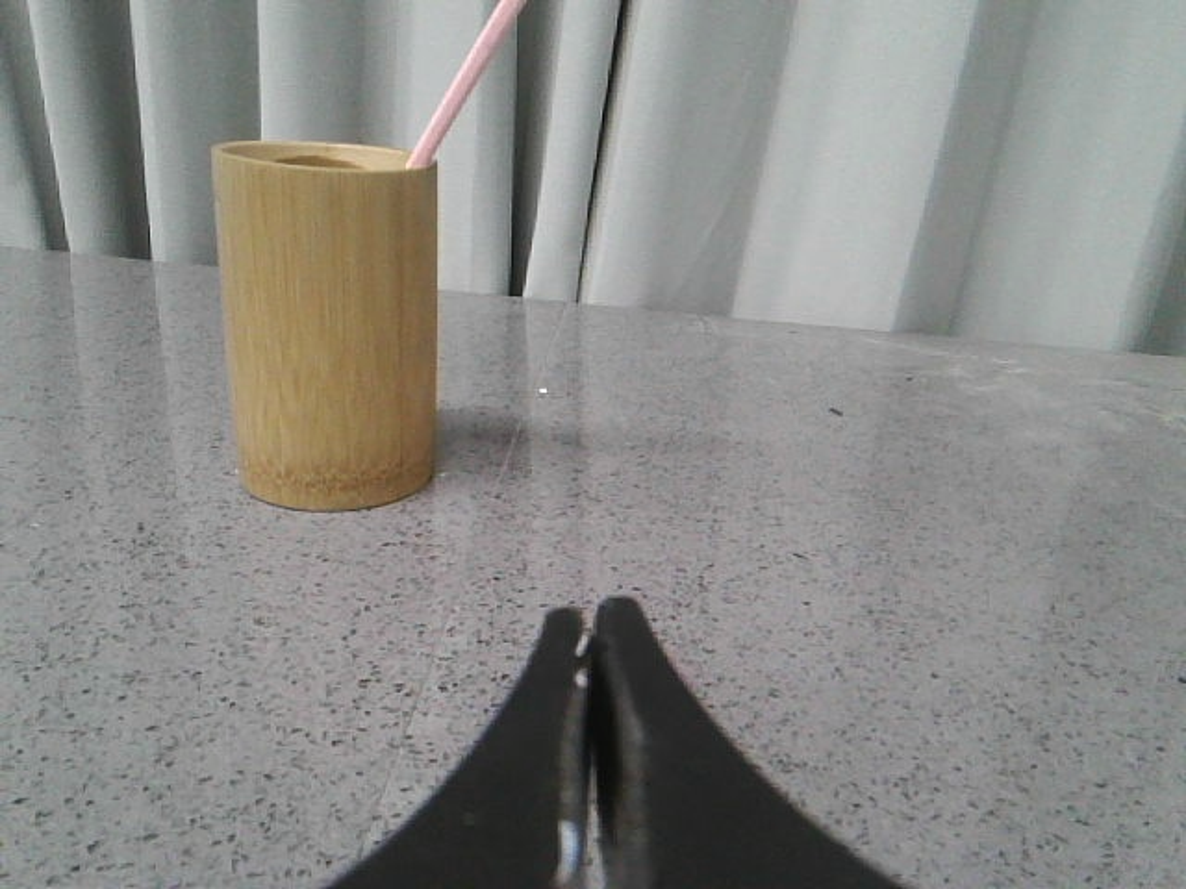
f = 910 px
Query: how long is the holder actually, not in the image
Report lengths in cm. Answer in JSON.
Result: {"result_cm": 14.8}
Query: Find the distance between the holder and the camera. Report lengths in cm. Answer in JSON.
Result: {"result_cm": 31.9}
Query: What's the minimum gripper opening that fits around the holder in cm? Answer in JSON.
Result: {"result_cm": 7.5}
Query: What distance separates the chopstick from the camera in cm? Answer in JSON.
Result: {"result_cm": 32.5}
